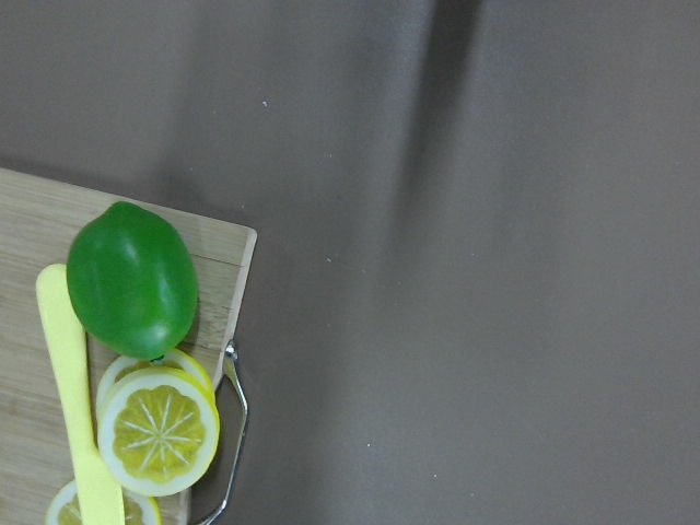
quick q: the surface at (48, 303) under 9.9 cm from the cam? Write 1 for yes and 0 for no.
0
